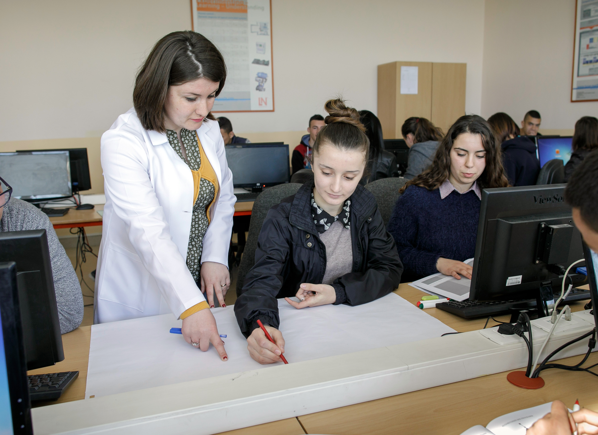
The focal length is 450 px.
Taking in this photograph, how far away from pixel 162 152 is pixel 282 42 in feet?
14.5

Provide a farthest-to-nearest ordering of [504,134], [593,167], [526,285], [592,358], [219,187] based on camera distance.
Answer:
[504,134] > [219,187] > [526,285] > [592,358] > [593,167]

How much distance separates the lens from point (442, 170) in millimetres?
1724

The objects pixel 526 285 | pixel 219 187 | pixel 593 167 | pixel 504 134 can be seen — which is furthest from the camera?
pixel 504 134

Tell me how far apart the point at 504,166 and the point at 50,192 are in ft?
10.9

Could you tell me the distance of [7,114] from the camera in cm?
452

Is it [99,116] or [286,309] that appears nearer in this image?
[286,309]

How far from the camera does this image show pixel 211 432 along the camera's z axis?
688 mm

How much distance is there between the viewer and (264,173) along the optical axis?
335cm

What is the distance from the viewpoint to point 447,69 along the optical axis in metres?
5.67

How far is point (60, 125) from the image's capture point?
4.64 m

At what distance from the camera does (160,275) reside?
3.40 ft

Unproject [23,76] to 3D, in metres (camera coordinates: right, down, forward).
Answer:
(-2.75, -1.40, 4.48)

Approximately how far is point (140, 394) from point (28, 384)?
8.9 inches

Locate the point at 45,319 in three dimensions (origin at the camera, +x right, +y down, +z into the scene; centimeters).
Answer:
(-39, 16, 70)

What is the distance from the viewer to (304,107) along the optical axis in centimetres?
546

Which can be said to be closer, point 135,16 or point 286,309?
point 286,309

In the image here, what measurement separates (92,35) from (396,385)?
16.2 ft

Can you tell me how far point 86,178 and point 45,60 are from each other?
6.73 ft

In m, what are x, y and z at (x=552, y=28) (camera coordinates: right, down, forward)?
(2.84, -2.12, 5.05)

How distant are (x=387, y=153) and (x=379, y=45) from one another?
300 cm

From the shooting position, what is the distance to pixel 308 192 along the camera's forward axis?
4.45ft

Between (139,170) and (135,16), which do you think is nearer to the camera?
(139,170)
